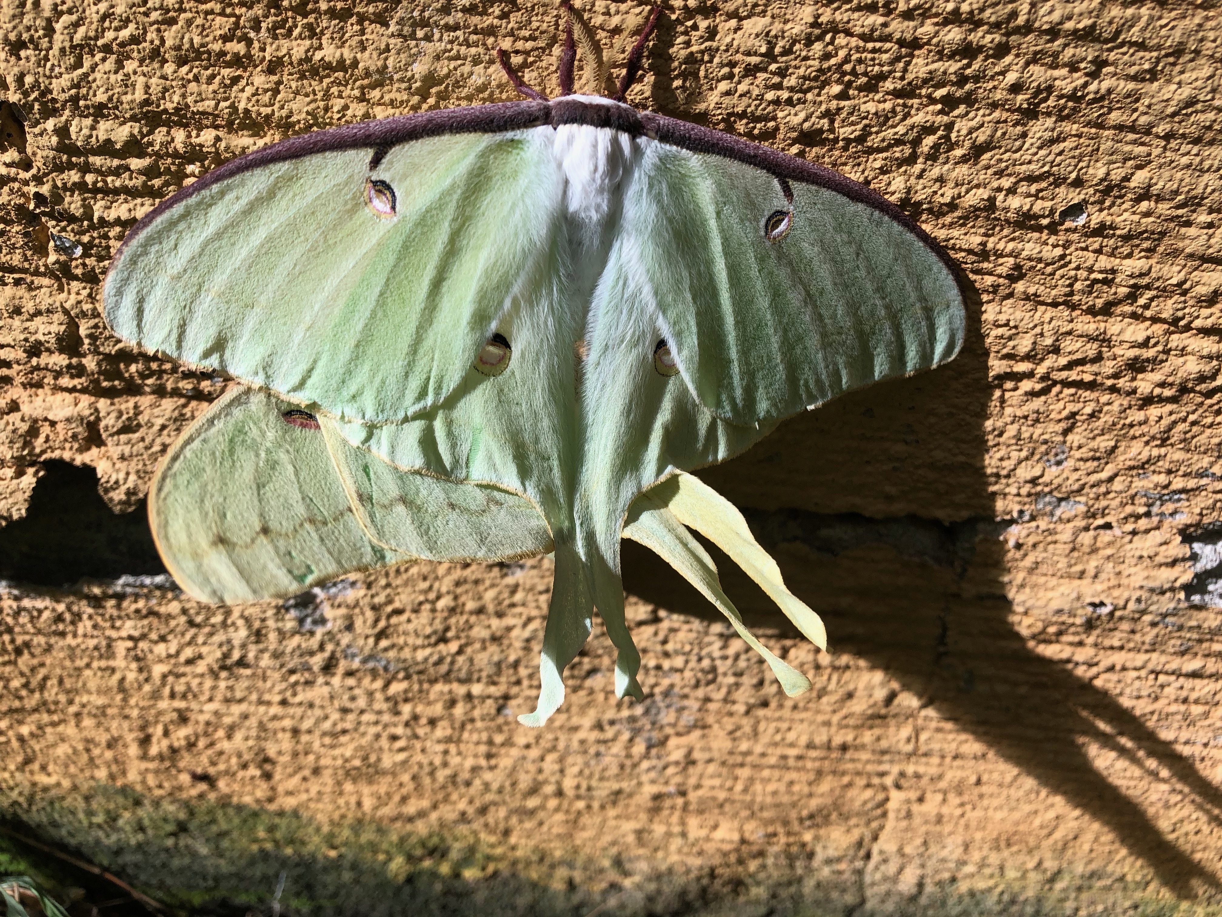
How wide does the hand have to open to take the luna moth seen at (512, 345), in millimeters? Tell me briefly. 93 millimeters, roughly.
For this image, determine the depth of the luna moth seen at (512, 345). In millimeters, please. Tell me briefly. Approximately 131 millimeters.
